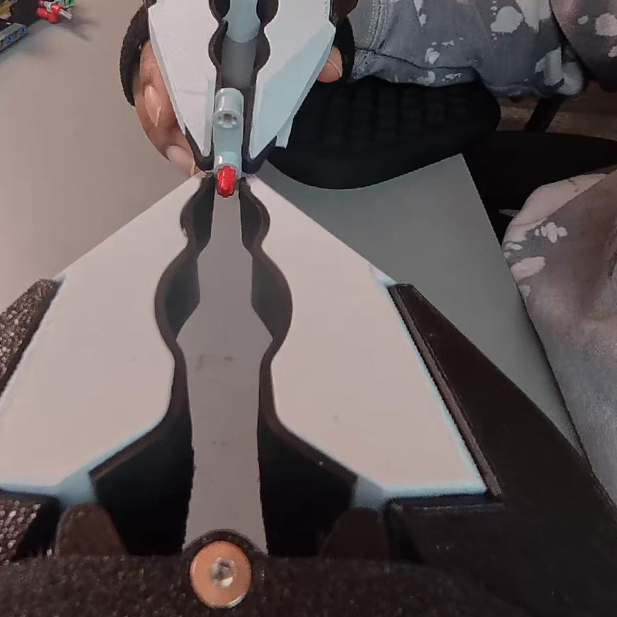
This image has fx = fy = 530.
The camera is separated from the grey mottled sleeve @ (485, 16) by 35 centimetres.
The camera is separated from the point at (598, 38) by 34 centimetres.
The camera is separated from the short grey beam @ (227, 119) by 14 centimetres.
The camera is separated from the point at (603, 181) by 32 centimetres.
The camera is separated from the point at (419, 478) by 7 centimetres.
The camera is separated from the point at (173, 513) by 20 centimetres.
